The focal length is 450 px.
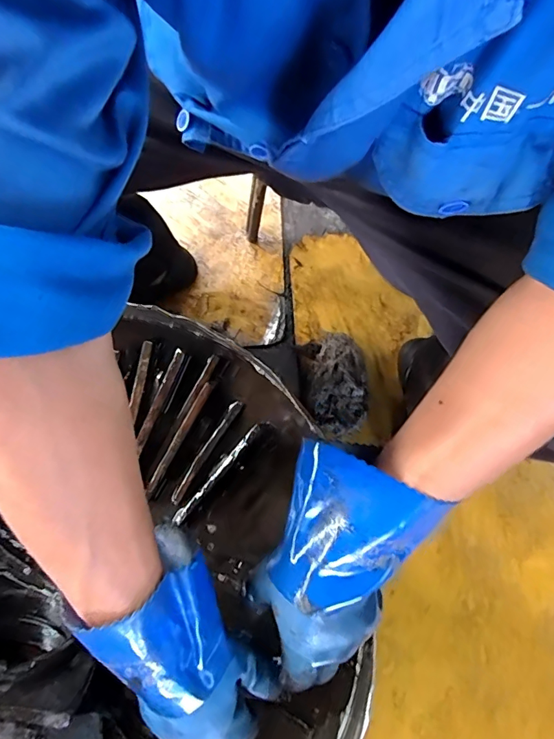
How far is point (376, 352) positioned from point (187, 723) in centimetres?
66.9

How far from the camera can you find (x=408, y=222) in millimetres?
426

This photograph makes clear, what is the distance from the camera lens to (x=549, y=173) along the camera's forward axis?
26.9 centimetres

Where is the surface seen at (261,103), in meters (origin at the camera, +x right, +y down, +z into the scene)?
(-0.011, -0.187, 0.314)

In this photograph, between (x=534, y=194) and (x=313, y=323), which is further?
(x=313, y=323)

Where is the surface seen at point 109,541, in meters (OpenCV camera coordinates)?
(-0.101, 0.104, 0.270)

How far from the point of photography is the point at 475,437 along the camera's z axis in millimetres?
289

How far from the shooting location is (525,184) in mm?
270

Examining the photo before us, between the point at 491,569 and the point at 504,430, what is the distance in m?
0.666

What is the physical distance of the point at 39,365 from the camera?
0.696 feet

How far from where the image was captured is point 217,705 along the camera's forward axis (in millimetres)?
341

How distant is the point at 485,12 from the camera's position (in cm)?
16.3

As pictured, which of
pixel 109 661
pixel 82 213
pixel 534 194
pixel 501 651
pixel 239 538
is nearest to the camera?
pixel 82 213

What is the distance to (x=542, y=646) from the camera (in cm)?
77.4

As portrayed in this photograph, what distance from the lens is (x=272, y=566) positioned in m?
0.340

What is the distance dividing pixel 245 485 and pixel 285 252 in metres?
0.582

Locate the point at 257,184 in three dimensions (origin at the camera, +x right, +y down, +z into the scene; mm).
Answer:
(-33, -311, 751)

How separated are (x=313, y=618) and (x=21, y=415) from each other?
244mm

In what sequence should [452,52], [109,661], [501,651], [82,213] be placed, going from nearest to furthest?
[452,52] < [82,213] < [109,661] < [501,651]

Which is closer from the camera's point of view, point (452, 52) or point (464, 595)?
point (452, 52)

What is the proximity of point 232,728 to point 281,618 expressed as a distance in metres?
0.106

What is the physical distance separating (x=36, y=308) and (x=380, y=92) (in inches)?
6.81
